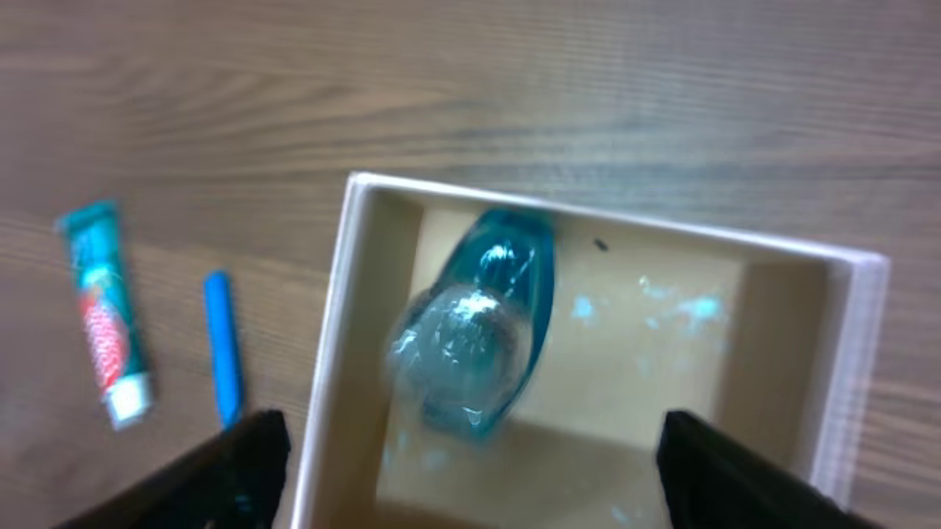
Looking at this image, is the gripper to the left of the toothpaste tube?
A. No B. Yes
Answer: A. No
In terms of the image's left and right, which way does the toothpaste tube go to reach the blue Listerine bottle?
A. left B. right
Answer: B. right
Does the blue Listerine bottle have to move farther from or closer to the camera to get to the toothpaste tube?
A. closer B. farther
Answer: B. farther
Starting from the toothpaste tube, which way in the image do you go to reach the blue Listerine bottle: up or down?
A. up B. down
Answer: B. down
